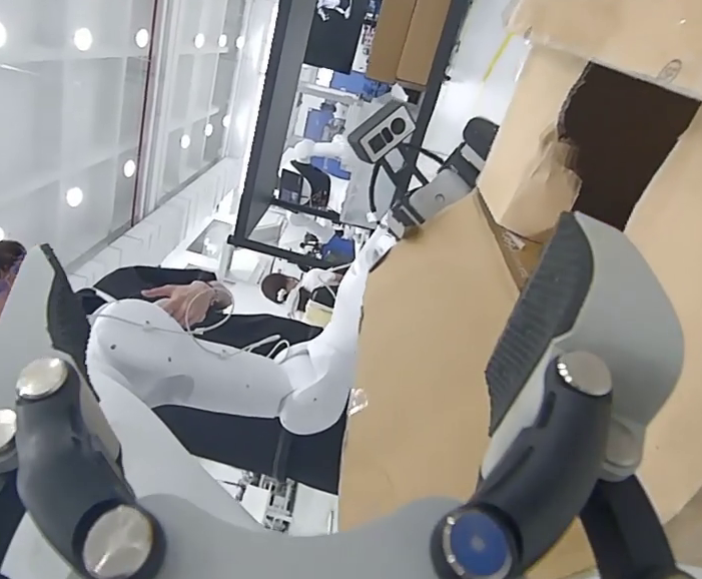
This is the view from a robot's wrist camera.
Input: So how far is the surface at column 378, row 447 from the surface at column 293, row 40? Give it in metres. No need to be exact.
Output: 0.91 metres
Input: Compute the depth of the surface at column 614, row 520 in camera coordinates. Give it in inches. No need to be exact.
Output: 3 inches
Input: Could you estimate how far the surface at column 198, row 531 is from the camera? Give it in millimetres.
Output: 68 millimetres
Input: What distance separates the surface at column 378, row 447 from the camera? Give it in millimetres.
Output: 281 millimetres
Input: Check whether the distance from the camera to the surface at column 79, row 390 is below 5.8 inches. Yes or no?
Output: yes
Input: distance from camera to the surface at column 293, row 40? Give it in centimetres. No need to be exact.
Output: 95 centimetres
